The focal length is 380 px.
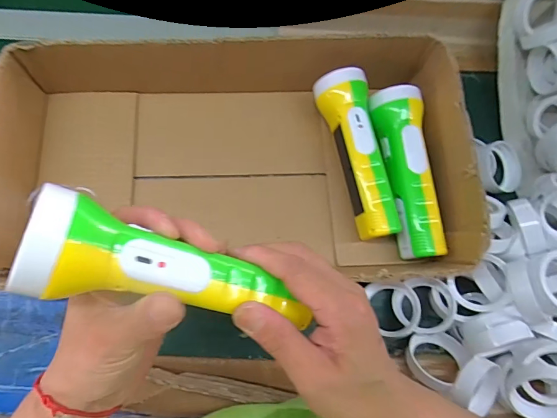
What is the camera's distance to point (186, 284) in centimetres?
19.0

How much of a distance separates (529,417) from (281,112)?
370mm

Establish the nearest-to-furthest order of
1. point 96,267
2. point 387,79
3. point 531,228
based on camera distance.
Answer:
point 96,267 < point 531,228 < point 387,79

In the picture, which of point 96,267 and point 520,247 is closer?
point 96,267

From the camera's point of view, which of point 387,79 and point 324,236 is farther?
point 387,79

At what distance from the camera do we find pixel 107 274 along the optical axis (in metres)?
0.171

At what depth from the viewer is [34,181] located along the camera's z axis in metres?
0.367

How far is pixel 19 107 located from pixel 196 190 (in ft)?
0.640

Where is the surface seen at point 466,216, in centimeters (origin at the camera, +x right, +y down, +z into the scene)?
(16.9, 0.6, 35.9)

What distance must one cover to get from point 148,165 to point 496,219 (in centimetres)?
35.7

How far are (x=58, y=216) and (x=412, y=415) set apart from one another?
0.218 meters

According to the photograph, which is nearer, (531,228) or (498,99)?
(531,228)

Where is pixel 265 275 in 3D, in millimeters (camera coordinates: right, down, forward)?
(-9, 40, 226)

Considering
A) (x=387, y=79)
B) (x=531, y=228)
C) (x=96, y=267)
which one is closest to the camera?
(x=96, y=267)

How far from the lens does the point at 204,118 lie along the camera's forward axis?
1.371 ft

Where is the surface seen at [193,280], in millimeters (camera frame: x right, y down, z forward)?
(-45, 37, 193)

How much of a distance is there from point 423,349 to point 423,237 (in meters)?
0.113

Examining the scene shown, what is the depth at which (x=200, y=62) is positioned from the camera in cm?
37.9

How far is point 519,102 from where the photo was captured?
0.482 meters

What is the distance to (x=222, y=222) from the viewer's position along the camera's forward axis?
0.395 meters

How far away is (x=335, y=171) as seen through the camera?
1.371 feet

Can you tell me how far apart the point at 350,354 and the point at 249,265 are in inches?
2.92

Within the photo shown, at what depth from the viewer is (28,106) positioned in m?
0.366
